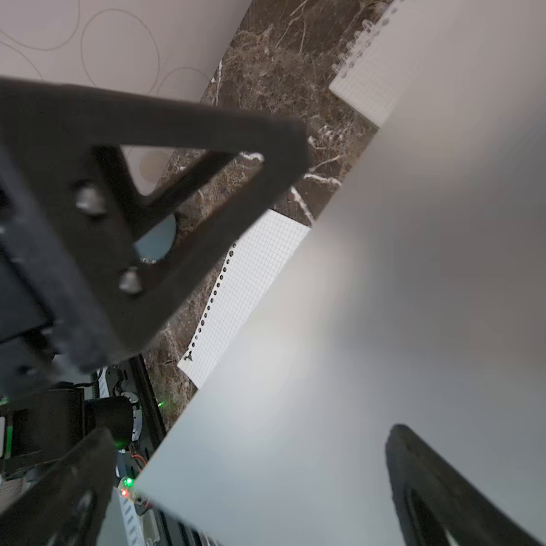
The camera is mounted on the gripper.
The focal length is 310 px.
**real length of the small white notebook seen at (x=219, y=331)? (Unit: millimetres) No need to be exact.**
211 mm

